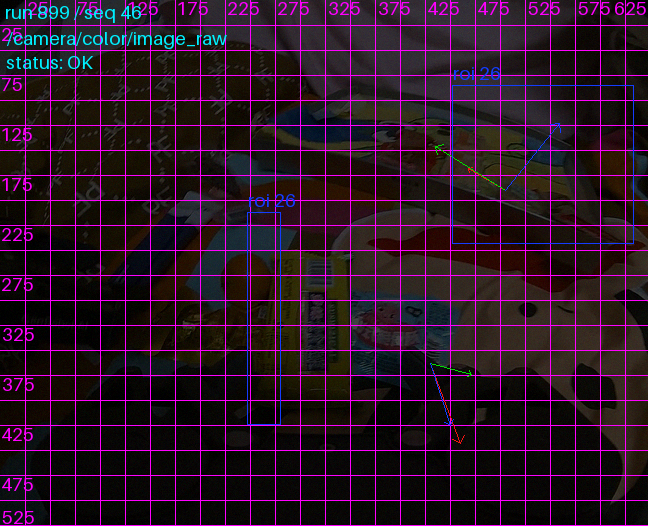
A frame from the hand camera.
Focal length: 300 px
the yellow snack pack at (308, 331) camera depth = 7 inches
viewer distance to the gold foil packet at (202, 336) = 7 inches
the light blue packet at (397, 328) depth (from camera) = 7 inches
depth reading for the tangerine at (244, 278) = 7 inches
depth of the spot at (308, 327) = 7 inches
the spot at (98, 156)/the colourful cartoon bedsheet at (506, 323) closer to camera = the colourful cartoon bedsheet at (506, 323)
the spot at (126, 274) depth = 8 inches
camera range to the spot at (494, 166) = 12 inches
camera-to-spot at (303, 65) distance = 16 inches
